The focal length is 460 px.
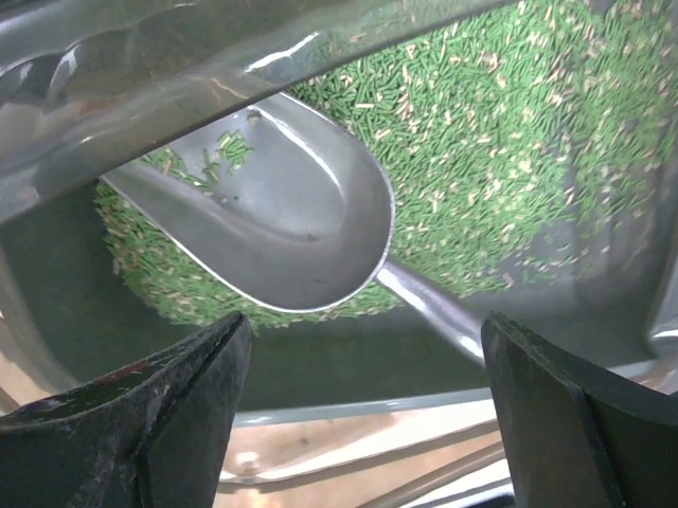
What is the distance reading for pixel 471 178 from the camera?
0.239 metres

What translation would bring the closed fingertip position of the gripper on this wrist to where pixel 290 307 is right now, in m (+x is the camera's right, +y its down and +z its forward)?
(-0.030, 0.002, 0.053)

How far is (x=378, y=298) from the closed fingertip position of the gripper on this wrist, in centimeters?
10.8

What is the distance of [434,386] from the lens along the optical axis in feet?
0.715

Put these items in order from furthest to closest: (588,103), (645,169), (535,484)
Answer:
(645,169) > (588,103) > (535,484)

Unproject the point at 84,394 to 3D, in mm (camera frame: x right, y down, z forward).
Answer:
(-46, 25, 86)

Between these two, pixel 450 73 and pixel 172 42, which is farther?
pixel 450 73

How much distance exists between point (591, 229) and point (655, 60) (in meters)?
0.099

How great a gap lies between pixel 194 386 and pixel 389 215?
0.371 ft

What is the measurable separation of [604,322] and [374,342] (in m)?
0.140

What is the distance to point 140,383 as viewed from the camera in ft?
0.293

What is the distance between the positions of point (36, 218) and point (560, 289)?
0.274m

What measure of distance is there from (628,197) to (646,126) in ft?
0.138

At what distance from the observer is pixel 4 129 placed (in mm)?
110

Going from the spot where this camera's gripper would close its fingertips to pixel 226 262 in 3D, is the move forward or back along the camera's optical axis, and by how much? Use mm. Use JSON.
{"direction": "forward", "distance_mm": 67}

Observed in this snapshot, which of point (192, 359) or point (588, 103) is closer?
point (192, 359)

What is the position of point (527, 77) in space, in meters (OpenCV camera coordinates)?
(0.097, -0.091, 0.227)

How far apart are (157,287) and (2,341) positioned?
0.071m

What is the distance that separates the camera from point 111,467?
0.242 ft

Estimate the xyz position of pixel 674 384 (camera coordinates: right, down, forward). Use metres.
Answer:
(0.170, 0.066, 0.215)

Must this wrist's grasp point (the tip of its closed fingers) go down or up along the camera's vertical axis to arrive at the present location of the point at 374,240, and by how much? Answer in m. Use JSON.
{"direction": "up", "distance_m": 0.027}

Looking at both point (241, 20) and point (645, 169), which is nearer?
point (241, 20)

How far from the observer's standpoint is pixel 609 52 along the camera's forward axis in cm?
23.1

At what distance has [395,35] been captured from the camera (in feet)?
0.366

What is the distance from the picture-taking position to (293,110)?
0.211m

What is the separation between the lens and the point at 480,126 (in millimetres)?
230

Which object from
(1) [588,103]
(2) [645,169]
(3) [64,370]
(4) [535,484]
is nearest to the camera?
(4) [535,484]
